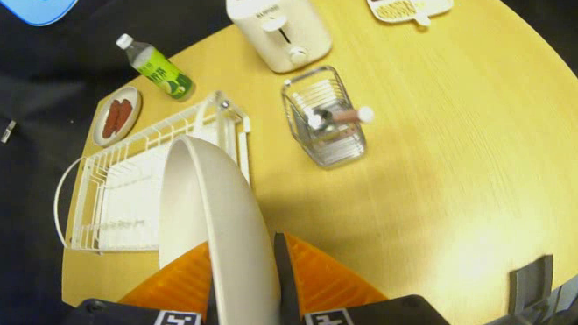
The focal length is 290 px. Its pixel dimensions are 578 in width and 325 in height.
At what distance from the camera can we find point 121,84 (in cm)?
79.1

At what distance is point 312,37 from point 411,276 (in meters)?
0.394

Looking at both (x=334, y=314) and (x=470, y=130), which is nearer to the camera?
(x=334, y=314)

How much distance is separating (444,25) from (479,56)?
92 millimetres

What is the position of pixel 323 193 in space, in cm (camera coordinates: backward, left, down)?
(-35.3, -4.3, 4.4)

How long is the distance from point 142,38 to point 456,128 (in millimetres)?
784

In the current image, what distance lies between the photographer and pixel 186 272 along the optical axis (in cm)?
10.3

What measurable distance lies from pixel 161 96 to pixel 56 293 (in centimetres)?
89.8

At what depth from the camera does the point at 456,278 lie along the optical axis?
9.47 inches

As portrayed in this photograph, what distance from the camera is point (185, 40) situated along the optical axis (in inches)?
27.36

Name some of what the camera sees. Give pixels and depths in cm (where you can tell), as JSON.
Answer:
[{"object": "small wire basket", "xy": [325, 118]}, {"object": "white plate", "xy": [218, 234]}, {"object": "white wire dish rack", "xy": [126, 190]}, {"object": "wooden table", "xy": [476, 146], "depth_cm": 28.5}, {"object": "white toaster", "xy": [279, 25], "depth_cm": 34.9}]

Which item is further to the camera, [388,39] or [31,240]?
[31,240]

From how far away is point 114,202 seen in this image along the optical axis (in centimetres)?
51.5

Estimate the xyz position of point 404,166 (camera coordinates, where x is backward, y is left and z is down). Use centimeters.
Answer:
(-32.0, -13.6, 0.9)

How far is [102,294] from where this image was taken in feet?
1.451

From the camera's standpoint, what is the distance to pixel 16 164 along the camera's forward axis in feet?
2.340

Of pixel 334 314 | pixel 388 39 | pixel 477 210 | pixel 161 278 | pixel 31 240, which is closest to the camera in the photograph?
pixel 334 314

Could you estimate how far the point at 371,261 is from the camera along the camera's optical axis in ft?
0.956
